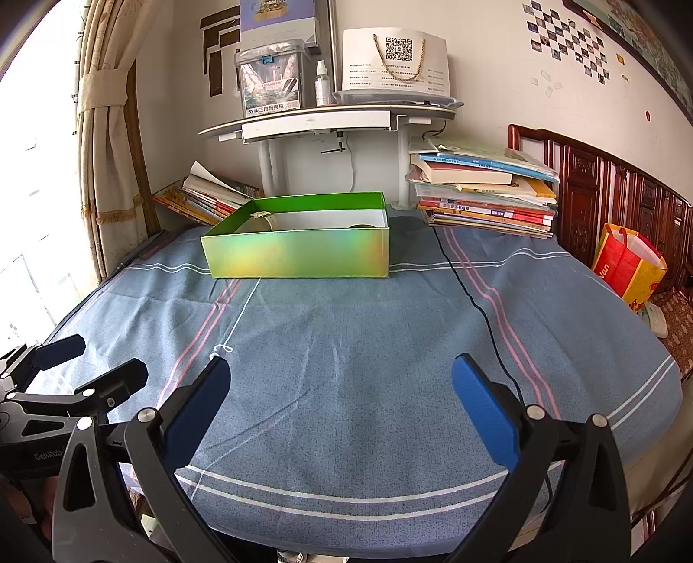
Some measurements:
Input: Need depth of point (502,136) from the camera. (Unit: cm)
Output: 58
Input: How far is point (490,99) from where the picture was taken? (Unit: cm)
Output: 53
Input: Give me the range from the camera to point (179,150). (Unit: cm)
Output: 63
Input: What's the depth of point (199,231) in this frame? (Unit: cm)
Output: 59
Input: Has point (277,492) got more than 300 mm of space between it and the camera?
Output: No.
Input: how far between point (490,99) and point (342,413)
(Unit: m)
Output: 0.81
